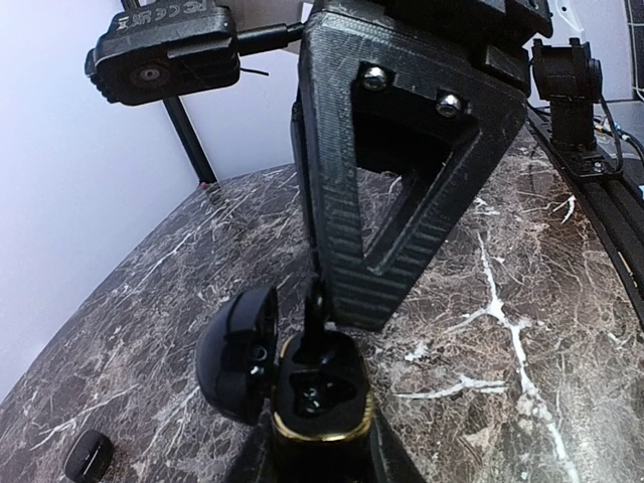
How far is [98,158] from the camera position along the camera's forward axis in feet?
1.874

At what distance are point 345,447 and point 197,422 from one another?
222 millimetres

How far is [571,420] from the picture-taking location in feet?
0.463

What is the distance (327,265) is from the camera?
84mm

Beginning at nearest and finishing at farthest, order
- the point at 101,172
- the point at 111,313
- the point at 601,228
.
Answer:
the point at 601,228 → the point at 111,313 → the point at 101,172

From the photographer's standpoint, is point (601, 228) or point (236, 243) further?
point (236, 243)

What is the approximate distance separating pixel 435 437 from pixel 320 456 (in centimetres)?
14.8

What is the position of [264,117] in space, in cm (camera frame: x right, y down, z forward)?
(-11.0, -27.8, 72.6)

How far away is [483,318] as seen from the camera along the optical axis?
229 millimetres

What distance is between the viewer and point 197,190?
77.1 centimetres

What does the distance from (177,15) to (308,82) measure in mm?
53

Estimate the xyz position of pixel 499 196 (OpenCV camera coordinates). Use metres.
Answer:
(0.207, -0.051, 0.345)

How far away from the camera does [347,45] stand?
7.5 centimetres

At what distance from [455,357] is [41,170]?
0.650 metres

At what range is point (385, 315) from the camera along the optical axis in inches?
3.40

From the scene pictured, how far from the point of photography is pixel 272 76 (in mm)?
663

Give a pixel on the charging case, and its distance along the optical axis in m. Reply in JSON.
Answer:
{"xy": [312, 387], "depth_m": 0.077}

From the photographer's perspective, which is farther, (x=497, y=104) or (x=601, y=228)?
(x=601, y=228)
